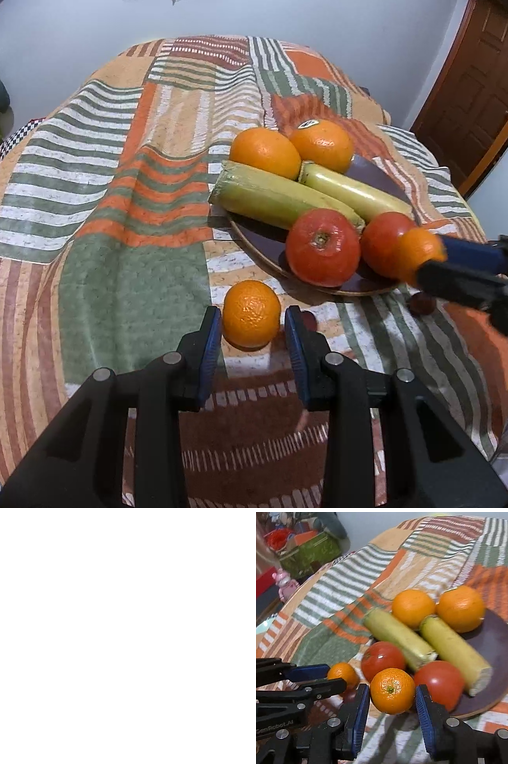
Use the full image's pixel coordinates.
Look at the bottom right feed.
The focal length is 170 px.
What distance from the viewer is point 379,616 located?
0.22 m

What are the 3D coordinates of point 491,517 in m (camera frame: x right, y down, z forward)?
(0.746, -0.873, 0.809)

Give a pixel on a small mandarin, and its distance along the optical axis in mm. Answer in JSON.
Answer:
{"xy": [343, 673], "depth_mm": 195}

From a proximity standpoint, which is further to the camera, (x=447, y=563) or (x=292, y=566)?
(x=292, y=566)

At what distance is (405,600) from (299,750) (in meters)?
0.21

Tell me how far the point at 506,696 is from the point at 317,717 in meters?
0.22

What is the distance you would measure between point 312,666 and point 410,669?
0.381 ft

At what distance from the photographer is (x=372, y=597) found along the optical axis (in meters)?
0.33

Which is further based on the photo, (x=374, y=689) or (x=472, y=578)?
(x=472, y=578)

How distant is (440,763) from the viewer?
12.1 centimetres

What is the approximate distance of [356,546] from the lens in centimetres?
151.4

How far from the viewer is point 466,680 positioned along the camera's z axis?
0.14m

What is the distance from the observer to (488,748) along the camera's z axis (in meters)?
0.06

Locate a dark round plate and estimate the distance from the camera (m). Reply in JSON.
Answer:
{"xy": [499, 642], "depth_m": 0.185}

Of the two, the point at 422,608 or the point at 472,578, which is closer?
the point at 422,608

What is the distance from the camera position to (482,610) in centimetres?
19.4

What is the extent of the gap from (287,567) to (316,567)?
56.2 centimetres

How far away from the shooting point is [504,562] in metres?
0.31

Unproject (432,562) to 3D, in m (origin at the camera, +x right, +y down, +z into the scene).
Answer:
(0.120, -0.185, 0.383)
